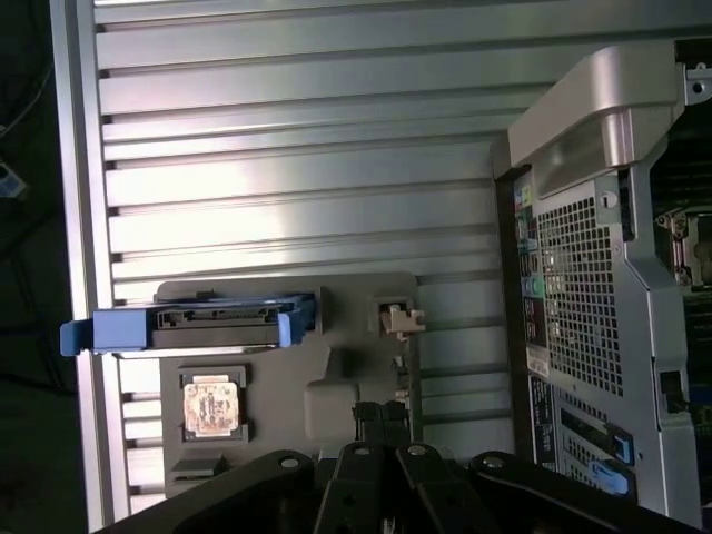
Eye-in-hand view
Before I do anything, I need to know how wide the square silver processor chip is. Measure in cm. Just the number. 4.4
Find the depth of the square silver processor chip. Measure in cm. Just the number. 34.8
